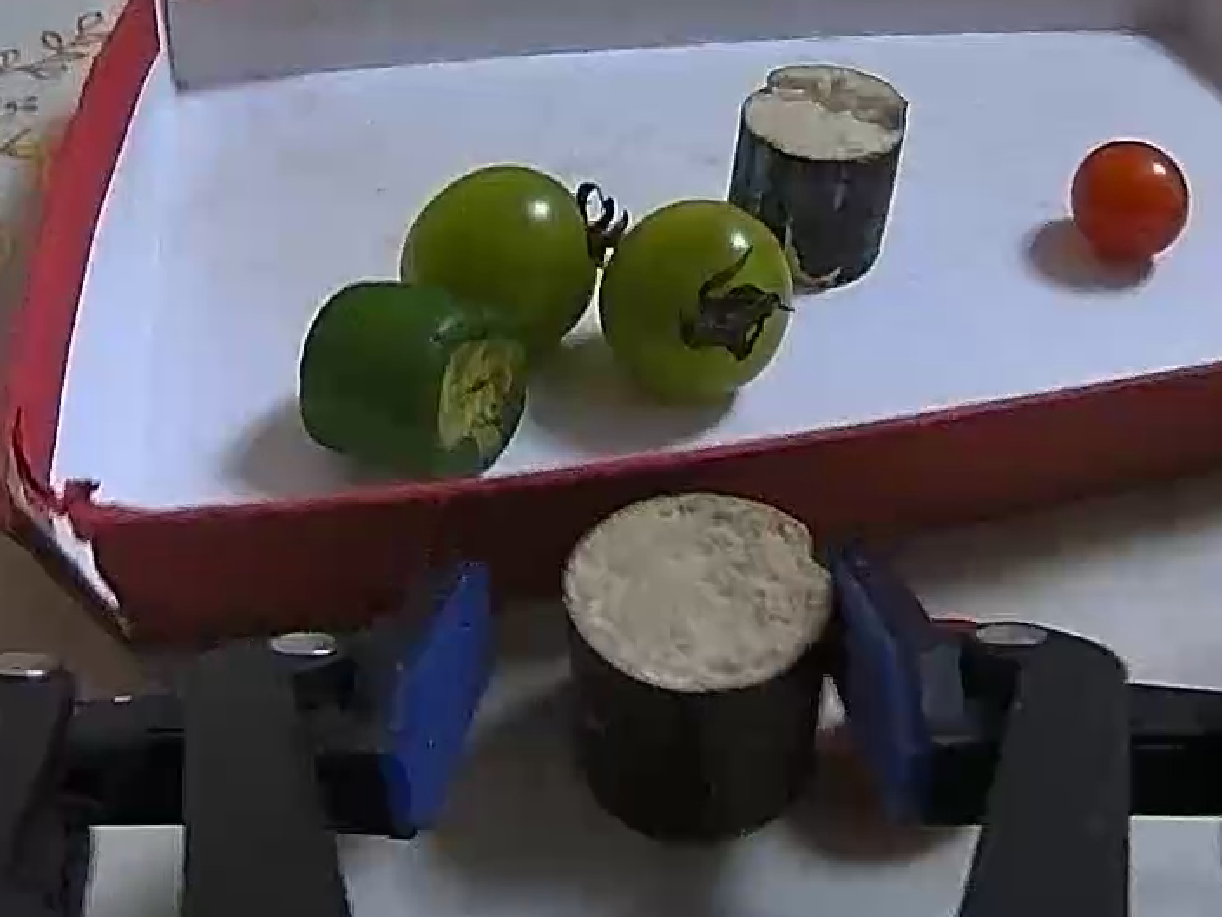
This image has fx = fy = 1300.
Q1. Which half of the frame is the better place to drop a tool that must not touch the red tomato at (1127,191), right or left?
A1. Left

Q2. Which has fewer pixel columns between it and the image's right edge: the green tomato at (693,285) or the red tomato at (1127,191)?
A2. The red tomato

